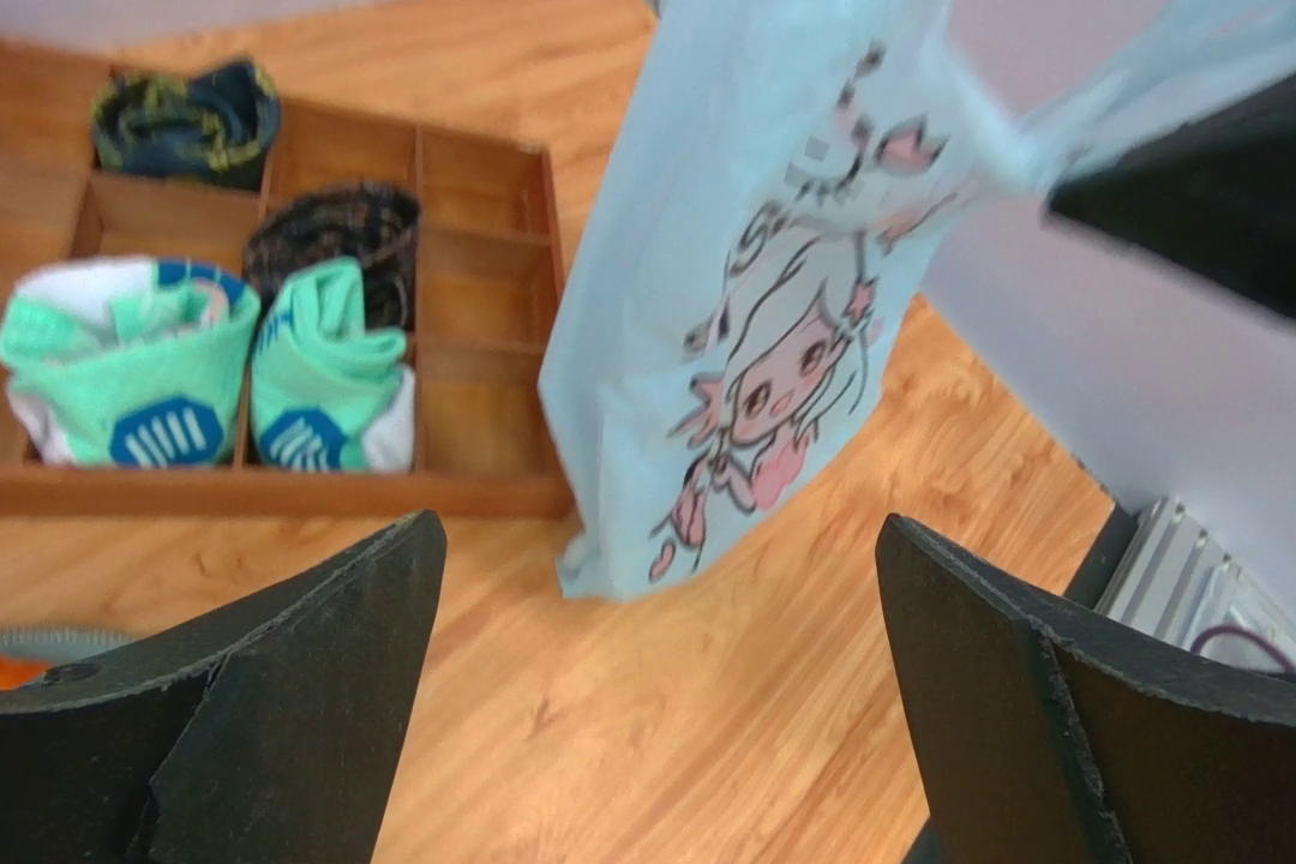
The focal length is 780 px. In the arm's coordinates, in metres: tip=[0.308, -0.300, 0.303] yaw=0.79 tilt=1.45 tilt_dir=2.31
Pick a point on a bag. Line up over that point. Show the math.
Bag: pixel (821, 139)
Where the gripper would land: (443, 771)
Offset right in the picture ~ 0.044 m
Offset up in the picture ~ 0.126 m
Picture right, in the arm's axes = (cos(yaw), sin(yaw)) = (cos(0.79), sin(0.79)) = (0.704, 0.710)
Picture up, in the arm's axes = (-sin(yaw), cos(yaw)) = (-0.710, 0.704)
Move = offset right * picture right + offset up * picture up = 0.044 * (0.704, 0.710) + 0.126 * (-0.710, 0.704) = (-0.058, 0.120) m
New position = tip + move = (0.308, -0.300) + (-0.058, 0.120) = (0.250, -0.180) m
Length of the move = sqrt((-0.058)**2 + 0.120**2) = 0.133 m
Lined up already (within 0.02 m)? 0.133 >= 0.02, so no
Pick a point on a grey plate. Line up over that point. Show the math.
Grey plate: pixel (53, 646)
Where the gripper would land: (443, 771)
Offset right in the picture ~ -0.171 m
Offset up in the picture ~ 0.033 m
Picture right, in the arm's axes = (cos(yaw), sin(yaw)) = (cos(0.79), sin(0.79)) = (0.704, 0.710)
Picture up, in the arm's axes = (-sin(yaw), cos(yaw)) = (-0.710, 0.704)
Move = offset right * picture right + offset up * picture up = -0.171 * (0.704, 0.710) + 0.033 * (-0.710, 0.704) = (-0.144, -0.098) m
New position = tip + move = (0.308, -0.300) + (-0.144, -0.098) = (0.164, -0.398) m
Length of the move = sqrt((-0.144)**2 + (-0.098)**2) = 0.174 m
Lined up already (within 0.02 m)? 0.174 >= 0.02, so no
